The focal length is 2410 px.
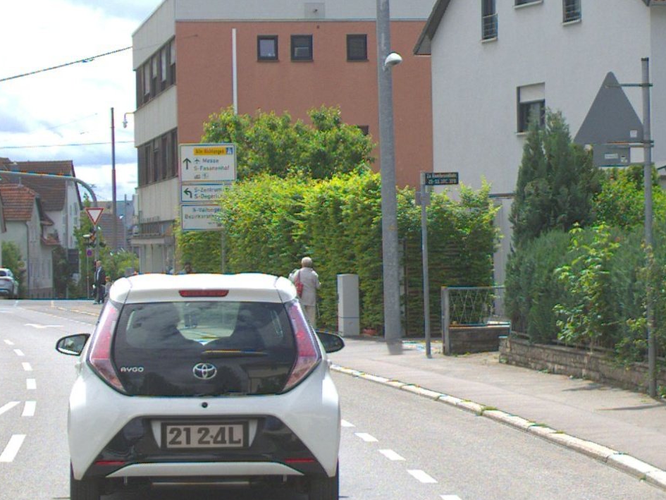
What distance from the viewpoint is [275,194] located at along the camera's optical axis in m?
57.4

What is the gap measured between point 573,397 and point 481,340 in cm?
1274

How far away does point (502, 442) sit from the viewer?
2111 cm

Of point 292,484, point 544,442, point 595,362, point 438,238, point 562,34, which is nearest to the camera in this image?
point 292,484

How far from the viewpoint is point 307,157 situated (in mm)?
66560

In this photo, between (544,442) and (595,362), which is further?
(595,362)

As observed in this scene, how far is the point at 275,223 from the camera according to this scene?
57.1 metres

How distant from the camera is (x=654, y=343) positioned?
26439mm

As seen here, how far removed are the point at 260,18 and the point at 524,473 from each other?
2483 inches

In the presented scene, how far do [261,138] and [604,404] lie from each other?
1772 inches

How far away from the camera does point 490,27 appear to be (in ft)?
187

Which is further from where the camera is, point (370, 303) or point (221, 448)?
point (370, 303)

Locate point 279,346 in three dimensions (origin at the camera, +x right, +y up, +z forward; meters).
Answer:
(-0.30, -0.54, 13.61)

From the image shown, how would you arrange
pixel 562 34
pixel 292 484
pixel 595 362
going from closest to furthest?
pixel 292 484 → pixel 595 362 → pixel 562 34

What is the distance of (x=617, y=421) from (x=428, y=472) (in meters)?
4.84

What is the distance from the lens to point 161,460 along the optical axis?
13.6 m

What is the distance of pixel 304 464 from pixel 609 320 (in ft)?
48.6

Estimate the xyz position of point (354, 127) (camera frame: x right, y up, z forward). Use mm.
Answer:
(610, 3470, 69349)

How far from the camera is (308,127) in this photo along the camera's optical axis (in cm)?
6676

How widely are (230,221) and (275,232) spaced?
6.46 metres

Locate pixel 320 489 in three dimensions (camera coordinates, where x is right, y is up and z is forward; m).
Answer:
(-0.07, -1.36, 13.84)

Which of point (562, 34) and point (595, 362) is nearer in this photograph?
point (595, 362)

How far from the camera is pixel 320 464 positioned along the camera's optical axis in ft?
44.5
